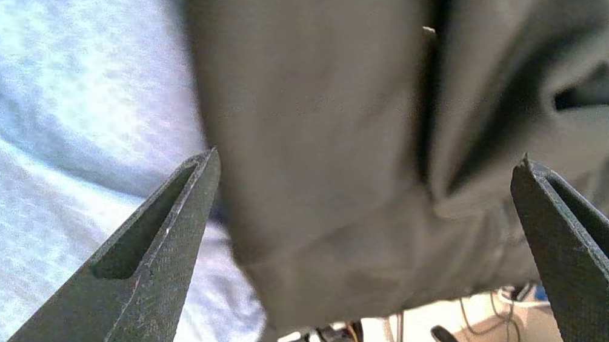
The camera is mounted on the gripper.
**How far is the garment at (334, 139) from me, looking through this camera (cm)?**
24.9

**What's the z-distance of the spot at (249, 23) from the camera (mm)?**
201

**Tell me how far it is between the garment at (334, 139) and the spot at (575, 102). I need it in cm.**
18.5

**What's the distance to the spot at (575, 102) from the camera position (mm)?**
276

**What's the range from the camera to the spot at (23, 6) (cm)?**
19.2

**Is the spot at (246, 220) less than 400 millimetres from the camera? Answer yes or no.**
yes

